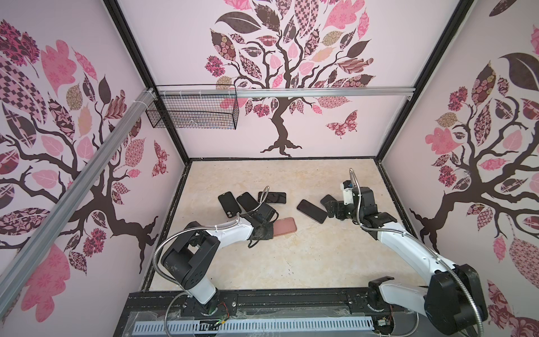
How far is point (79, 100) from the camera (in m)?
0.59
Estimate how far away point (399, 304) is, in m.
0.58
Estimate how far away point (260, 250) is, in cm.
88.2
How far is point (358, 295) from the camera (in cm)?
76.8
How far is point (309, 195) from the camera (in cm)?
107.0
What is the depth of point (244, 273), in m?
0.82
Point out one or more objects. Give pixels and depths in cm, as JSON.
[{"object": "purple smartphone black screen", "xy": [313, 211], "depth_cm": 101.7}, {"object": "black phone case", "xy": [228, 202], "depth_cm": 103.5}, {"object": "black wire basket", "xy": [179, 106], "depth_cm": 96.8}, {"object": "white slotted cable duct", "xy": [137, 327], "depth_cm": 71.0}, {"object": "aluminium rail left diagonal", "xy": [115, 144], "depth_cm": 67.4}, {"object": "black phone", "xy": [327, 198], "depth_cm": 105.3}]
